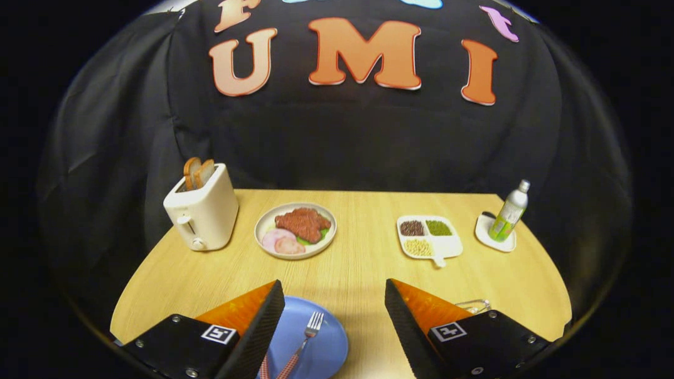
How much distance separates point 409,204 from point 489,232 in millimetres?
271

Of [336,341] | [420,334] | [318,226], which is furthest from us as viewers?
[318,226]

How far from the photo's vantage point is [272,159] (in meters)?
0.758

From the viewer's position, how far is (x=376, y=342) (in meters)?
0.228

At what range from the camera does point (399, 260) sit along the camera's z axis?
1.317 feet

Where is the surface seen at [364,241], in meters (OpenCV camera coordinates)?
(0.066, 0.141, 0.465)

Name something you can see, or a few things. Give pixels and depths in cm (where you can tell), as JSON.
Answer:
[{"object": "table", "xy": [361, 274], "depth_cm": 37.2}, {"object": "green bottle", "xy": [509, 213], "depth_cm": 37.3}, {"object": "wire cutlery holder", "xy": [475, 306]}, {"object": "blue plate", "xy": [320, 346], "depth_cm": 21.9}, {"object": "cream toaster", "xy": [203, 212], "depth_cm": 36.1}]

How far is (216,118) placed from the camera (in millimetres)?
680

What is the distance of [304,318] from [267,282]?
0.121 metres

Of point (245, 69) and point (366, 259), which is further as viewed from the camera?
point (245, 69)

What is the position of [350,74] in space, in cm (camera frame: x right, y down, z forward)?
(4.3, -41.7, 55.1)

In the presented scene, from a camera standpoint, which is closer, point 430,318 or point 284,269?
point 430,318

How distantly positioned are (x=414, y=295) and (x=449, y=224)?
1.496 ft

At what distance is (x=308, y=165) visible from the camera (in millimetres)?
757

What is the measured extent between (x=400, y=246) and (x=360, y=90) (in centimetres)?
53.3

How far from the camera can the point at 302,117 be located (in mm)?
653

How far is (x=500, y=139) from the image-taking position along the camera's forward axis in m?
0.584

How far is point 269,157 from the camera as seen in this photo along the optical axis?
0.757m
